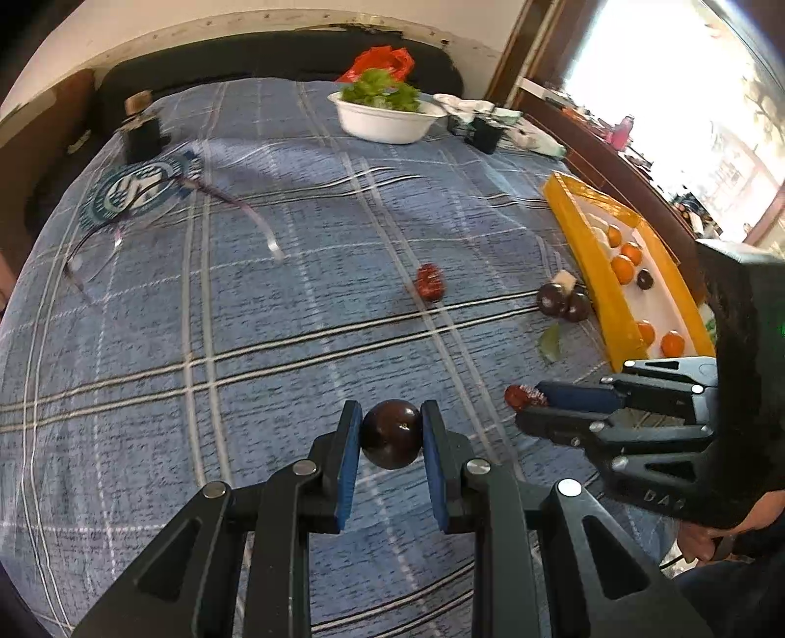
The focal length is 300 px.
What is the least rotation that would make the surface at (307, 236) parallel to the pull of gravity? 90 deg
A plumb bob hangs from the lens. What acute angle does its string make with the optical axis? 38 deg
